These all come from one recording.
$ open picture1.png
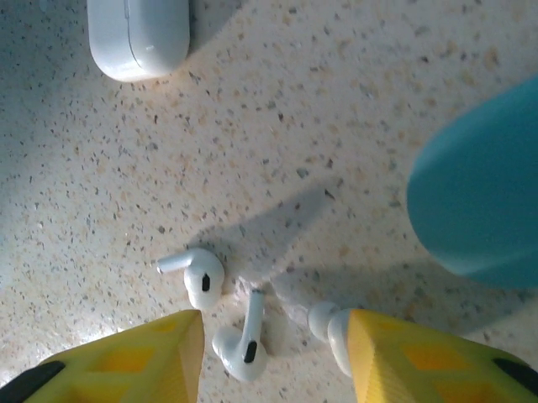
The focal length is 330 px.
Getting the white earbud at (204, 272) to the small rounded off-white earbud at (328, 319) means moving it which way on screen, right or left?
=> Right
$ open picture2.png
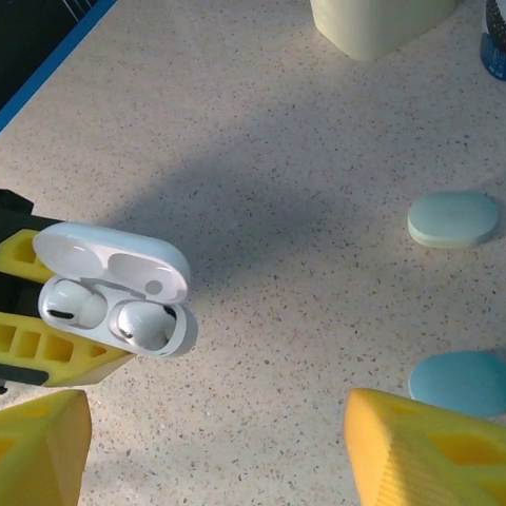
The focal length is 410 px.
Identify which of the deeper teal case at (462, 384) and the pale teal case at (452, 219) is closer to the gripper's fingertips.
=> The deeper teal case
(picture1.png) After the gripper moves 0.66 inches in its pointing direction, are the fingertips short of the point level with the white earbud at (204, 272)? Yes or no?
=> Yes
